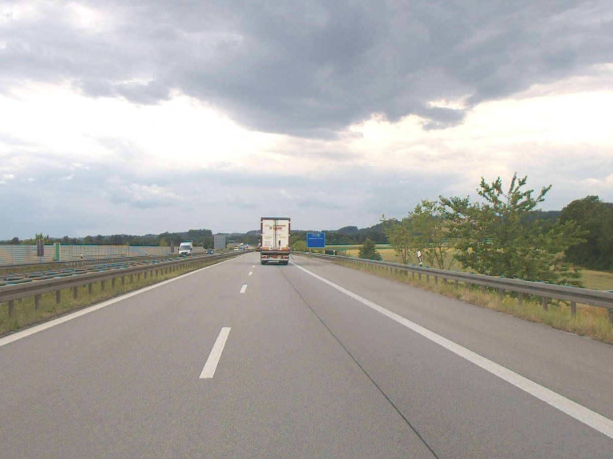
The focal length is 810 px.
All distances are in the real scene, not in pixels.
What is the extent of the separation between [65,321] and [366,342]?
6694 mm

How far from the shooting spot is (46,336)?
13.5 metres

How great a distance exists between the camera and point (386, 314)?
60.5 feet

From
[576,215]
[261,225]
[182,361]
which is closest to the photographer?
[182,361]

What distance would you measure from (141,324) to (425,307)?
27.6 feet

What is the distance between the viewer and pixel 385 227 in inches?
2935

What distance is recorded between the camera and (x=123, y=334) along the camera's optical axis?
13.8 meters

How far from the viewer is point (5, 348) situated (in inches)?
467

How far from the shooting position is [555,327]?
16.1 m

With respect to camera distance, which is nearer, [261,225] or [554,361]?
[554,361]

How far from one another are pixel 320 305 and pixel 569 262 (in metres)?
24.5

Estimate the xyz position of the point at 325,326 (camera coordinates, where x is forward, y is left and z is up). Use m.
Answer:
(15.53, -0.35, -1.78)

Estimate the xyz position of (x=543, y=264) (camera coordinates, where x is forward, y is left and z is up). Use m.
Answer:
(37.71, -10.91, -1.54)

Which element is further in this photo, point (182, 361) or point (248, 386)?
point (182, 361)

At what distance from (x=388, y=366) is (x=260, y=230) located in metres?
59.3

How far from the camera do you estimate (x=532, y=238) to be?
37.1 metres

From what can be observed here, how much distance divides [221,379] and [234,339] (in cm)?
390

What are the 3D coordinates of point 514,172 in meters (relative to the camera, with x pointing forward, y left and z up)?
(38.50, -9.80, 2.54)

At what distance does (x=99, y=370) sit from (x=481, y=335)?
7.24 metres

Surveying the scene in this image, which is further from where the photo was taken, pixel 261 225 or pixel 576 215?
pixel 261 225

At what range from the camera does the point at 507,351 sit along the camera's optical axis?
481 inches

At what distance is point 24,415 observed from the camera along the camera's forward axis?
23.4 ft

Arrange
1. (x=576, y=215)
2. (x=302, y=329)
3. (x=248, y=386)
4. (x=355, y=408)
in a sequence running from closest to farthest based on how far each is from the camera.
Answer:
(x=355, y=408) → (x=248, y=386) → (x=302, y=329) → (x=576, y=215)
